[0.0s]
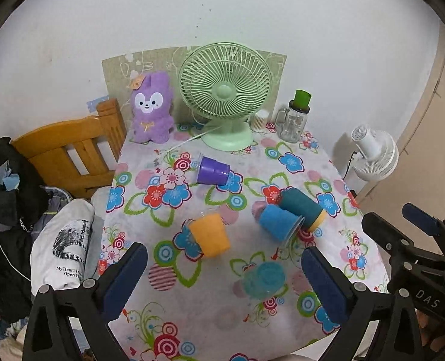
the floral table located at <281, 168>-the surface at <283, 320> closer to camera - the surface at <283, 320>
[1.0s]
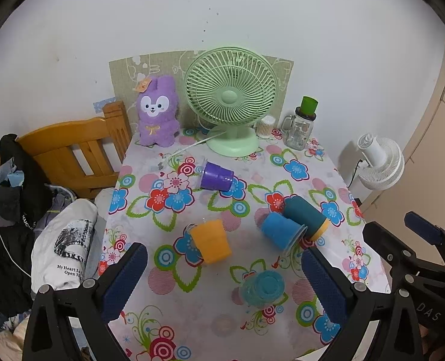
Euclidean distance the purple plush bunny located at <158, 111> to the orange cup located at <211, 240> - 398 millimeters
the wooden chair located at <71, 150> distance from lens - 583 millimeters
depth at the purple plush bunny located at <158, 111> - 498 millimeters
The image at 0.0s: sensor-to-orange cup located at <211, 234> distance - 325 millimeters
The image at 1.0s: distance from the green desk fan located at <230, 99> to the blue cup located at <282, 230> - 294 millimeters
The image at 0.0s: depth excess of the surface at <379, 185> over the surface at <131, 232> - 701 millimeters
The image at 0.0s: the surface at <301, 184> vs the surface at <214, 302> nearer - the surface at <214, 302>
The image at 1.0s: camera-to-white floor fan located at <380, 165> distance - 634 millimeters
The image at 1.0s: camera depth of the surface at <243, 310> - 283 millimeters
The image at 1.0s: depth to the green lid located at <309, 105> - 499 millimeters
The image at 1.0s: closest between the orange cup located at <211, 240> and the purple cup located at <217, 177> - the orange cup
